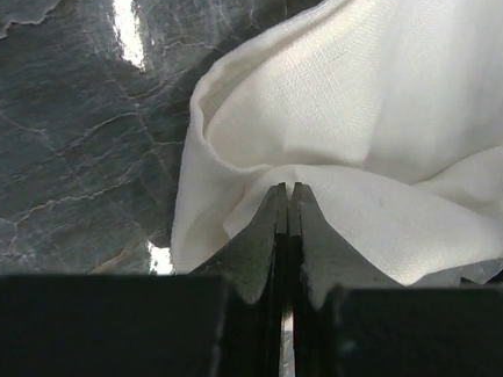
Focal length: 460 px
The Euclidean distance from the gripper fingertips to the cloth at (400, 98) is 7.4 cm.
